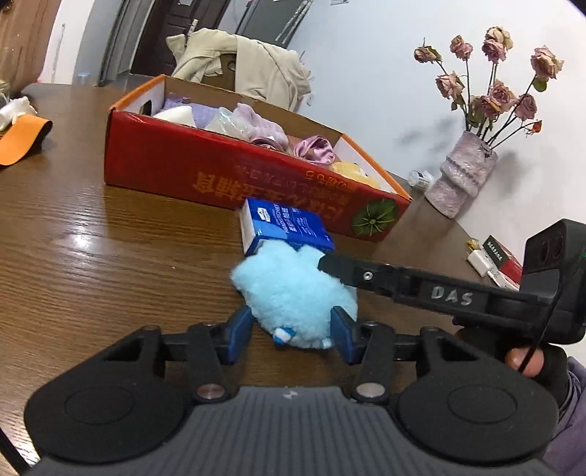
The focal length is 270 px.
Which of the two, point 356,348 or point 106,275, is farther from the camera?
point 106,275

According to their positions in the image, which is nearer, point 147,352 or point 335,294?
point 147,352

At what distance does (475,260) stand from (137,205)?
563mm

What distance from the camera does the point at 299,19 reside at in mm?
2083

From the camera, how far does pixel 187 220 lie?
0.214 metres

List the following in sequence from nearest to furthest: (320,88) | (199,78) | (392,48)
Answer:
1. (199,78)
2. (392,48)
3. (320,88)

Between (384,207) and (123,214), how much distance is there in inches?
10.15

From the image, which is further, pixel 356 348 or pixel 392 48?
pixel 392 48

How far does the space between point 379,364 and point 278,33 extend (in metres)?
3.037

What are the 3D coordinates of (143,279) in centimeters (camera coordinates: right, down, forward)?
(-9.5, 2.2, 15.4)

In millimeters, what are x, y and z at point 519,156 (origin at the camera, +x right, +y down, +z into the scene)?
(625, -242, 529)

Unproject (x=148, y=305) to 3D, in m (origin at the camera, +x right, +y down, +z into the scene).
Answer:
(-0.085, 0.036, 0.144)

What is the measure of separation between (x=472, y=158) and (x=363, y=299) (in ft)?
1.925

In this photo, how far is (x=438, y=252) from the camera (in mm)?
424

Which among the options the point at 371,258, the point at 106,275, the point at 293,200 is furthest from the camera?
the point at 371,258

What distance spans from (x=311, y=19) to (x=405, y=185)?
2.261 meters

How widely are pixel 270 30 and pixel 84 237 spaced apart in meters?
2.932

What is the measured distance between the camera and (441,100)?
2.555ft

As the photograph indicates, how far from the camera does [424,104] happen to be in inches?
33.40

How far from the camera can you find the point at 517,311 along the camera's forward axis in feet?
0.331

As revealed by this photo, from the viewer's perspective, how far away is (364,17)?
3.954ft

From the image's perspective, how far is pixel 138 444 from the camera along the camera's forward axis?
0.036m

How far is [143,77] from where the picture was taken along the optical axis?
3.195 metres
